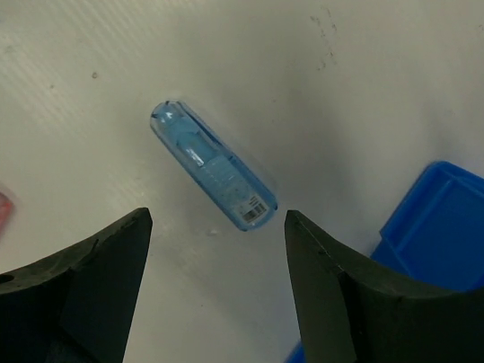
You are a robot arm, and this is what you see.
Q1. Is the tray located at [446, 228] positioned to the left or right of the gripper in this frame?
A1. right

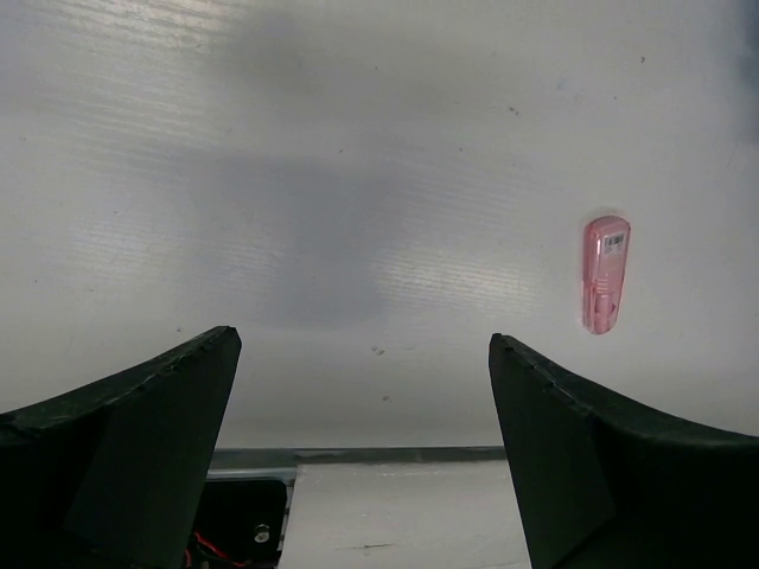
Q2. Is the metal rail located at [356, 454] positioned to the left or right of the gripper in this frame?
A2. left

